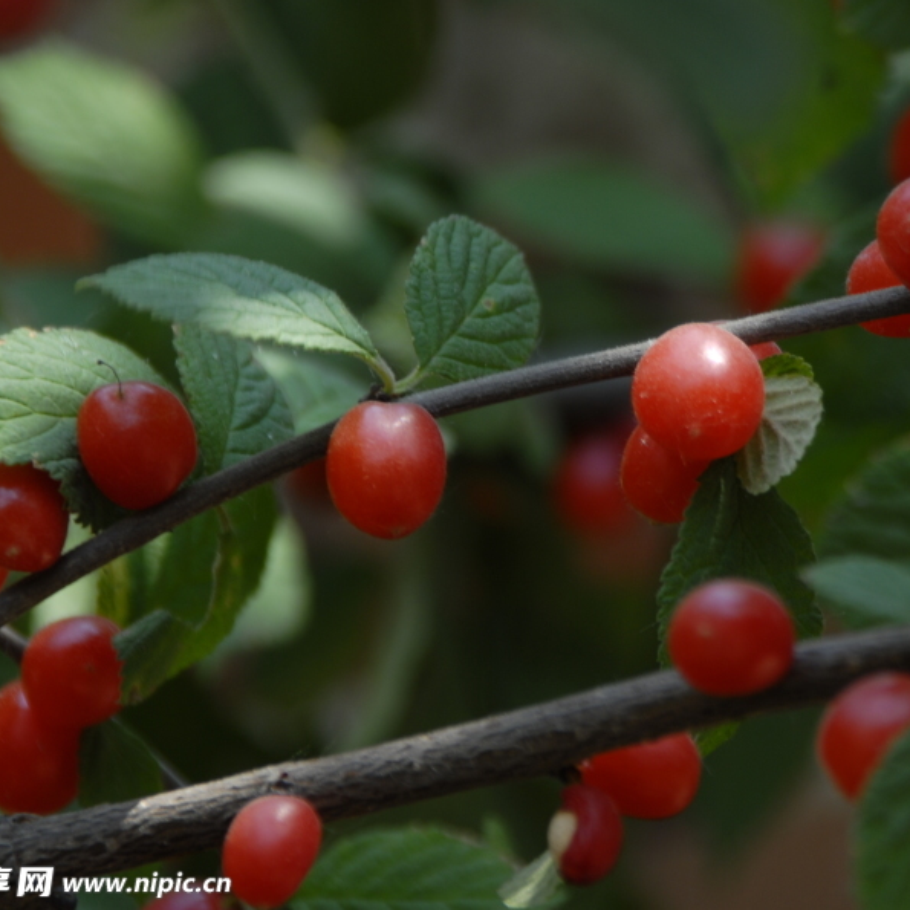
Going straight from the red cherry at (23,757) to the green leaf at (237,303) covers 2 inches.
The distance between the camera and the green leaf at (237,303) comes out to 7 inches.
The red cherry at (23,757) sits 8 inches from the camera.
